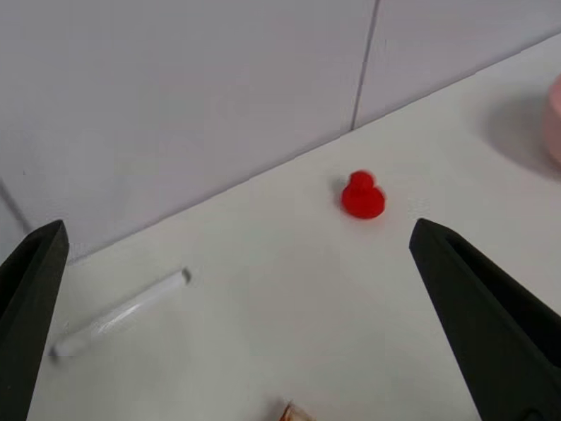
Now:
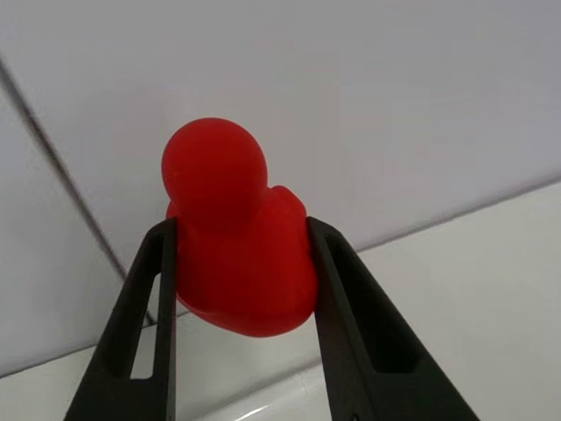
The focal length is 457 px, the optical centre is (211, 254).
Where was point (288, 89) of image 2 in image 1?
[110, 90]
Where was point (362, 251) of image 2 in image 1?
[195, 204]
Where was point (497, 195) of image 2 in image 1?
[283, 157]
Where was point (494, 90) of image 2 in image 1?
[251, 85]
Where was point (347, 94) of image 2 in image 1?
[151, 91]
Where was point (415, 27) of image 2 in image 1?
[184, 49]
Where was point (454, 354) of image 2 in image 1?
[254, 260]
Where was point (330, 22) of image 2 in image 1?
[127, 48]
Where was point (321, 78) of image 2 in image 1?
[131, 82]
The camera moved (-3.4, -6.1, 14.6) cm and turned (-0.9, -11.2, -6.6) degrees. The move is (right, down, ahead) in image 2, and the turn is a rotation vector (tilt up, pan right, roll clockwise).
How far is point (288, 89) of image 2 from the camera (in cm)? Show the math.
In image 1: (110, 90)
Lens distortion: small
Corrected for the turn = (110, 90) rotated by (0.9, 11.2, 6.6) degrees = (220, 80)
Disparity in x = 220 − 288 = -68 px
Pixels from centre = 220 − 211 = 9 px
Depth = (focal length × move right − pixels from centre × move ahead) / disparity = (457 × (-3.4) − 9 × 14.6) / (-68) = (-1553.8 − 131.4) / (-68) = -1685.2 / (-68) = 24.8 cm
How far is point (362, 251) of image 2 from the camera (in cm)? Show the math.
In image 1: (195, 204)
Lens distortion: small
Corrected for the turn = (195, 204) rotated by (0.9, 11.2, 6.6) degrees = (291, 200)
Disparity in x = 291 − 362 = -71 px
Pixels from centre = 291 − 211 = 80 px
Depth = (focal length × move right − pixels from centre × move ahead) / disparity = (457 × (-3.4) − 80 × 14.6) / (-71) = (-1553.8 − 1168) / (-71) = -2721.8 / (-71) = 38.3 cm
